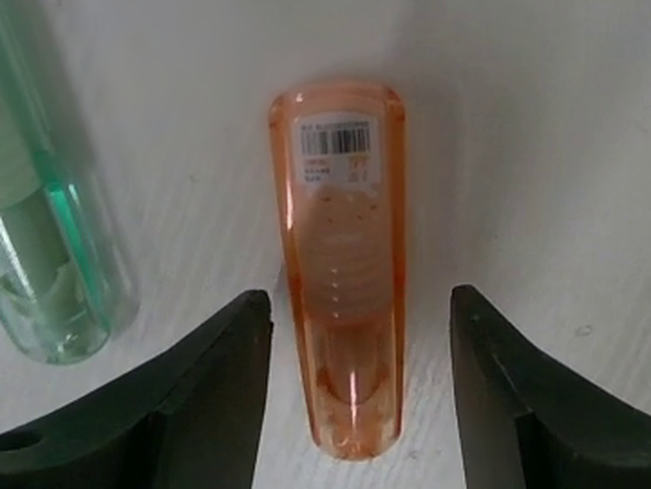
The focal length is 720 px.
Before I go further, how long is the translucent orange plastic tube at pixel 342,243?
Approx. 8 centimeters
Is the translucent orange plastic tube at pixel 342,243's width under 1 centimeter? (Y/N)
N
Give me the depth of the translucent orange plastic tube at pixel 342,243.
Approx. 14 centimeters
